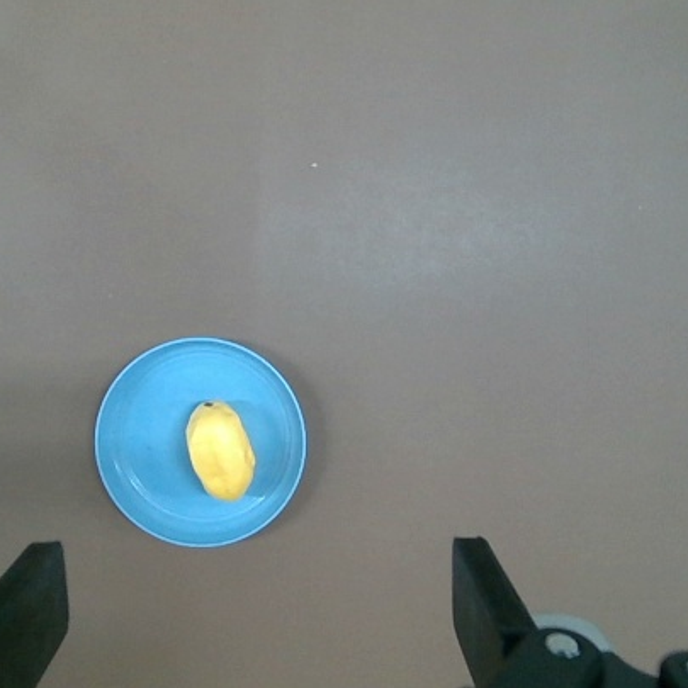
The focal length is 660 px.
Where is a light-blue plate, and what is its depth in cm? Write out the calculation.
Position in the image: (141, 457)
Opposite edges: (95, 442), (304, 442)
Size in pixels = 304 - 95 = 209 px
Physical size ≈ 19.6 cm
Depth = focal length · physical size / size in pixels = 660 · 19.6 / 209 = 61.9 cm
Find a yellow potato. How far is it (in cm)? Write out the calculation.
Position in the image: (221, 454)
Opposite edges: (202, 403), (238, 498)
Size in pixels = √((238 - 202)² + (498 - 403)²) = 102 px
Physical size ≈ 9.0 cm
Depth = focal length · physical size / size in pixels = 660 · 9.0 / 102 = 58.2 cm
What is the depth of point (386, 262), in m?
0.624
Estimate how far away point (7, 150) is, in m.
0.625
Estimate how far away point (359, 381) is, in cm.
62.8
